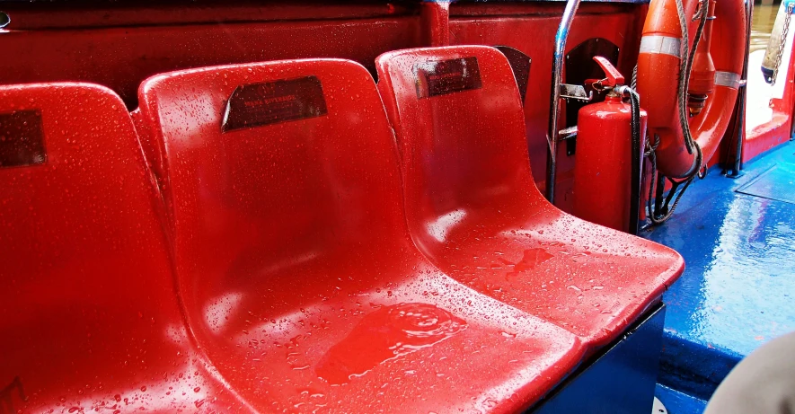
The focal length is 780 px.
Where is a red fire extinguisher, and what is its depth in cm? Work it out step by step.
Position in the image: (610, 155)
Edges: (608, 225), (612, 66)
Size in the image = √((612 - 608)² + (225 - 66)²) = 159 px
True size ≈ 33.8 cm
Distance from the camera = focal length × true size / size in the image = 780 × 33.8 / 159 = 165.8 cm
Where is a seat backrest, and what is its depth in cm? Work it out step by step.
Position in the image: (274, 178)
Edges: (231, 329), (298, 62)
Size in the image = √((298 - 231)² + (329 - 62)²) = 275 px
True size ≈ 37.8 cm
Distance from the camera = focal length × true size / size in the image = 780 × 37.8 / 275 = 107.2 cm
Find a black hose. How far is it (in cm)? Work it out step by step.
Position in the image: (636, 161)
Edges: (632, 89), (636, 233)
Size in the image = √((636 - 632)² + (233 - 89)²) = 144 px
True size ≈ 30.0 cm
Distance from the camera = focal length × true size / size in the image = 780 × 30.0 / 144 = 162.5 cm
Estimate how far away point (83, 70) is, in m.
1.169
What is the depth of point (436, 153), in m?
1.295
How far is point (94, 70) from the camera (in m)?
1.179
